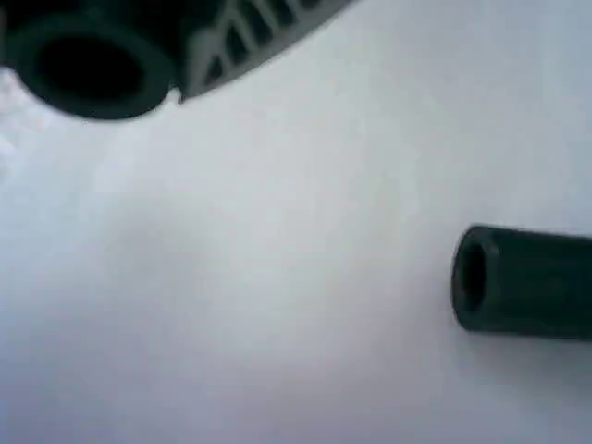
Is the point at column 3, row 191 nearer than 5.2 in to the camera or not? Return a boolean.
False
